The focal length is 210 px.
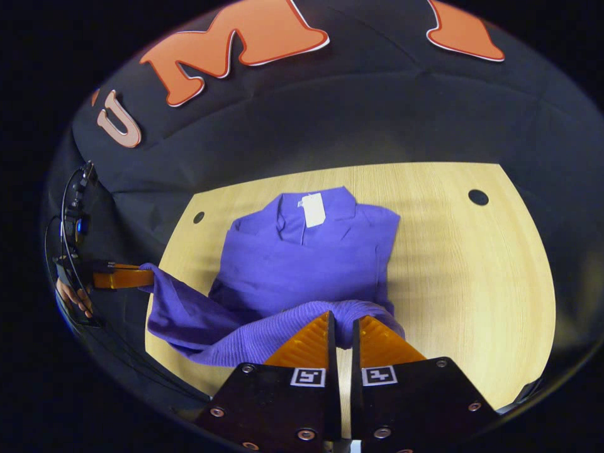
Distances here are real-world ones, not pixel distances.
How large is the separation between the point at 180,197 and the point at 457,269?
37.92 inches

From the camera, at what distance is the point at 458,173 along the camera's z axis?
15.40 inches

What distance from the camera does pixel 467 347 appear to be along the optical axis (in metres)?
0.18

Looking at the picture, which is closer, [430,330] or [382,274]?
[430,330]

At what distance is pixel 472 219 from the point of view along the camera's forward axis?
31.1 cm

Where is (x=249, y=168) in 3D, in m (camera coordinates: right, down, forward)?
(-0.162, -0.196, 0.572)

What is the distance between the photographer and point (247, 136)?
0.43 metres

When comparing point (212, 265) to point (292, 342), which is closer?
point (292, 342)

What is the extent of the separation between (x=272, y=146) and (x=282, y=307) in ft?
1.36

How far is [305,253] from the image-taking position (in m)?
0.40

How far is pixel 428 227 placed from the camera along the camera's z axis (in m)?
0.34

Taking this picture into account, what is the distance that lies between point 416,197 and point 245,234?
16.33 inches

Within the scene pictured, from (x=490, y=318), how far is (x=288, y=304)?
360 millimetres

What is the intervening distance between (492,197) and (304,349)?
523 millimetres

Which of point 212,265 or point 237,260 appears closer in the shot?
point 237,260

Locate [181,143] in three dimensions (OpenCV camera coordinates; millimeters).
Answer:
(-345, -255, 439)

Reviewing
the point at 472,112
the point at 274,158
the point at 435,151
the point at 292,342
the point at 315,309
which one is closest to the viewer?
the point at 292,342

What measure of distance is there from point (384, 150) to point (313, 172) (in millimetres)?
219

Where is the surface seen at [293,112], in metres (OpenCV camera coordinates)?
(-0.028, -0.262, 0.353)

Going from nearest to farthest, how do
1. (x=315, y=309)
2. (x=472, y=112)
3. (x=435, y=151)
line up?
1. (x=315, y=309)
2. (x=472, y=112)
3. (x=435, y=151)

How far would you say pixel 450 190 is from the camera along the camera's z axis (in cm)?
37.4

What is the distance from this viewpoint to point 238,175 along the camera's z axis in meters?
0.61

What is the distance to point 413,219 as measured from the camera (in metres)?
0.37
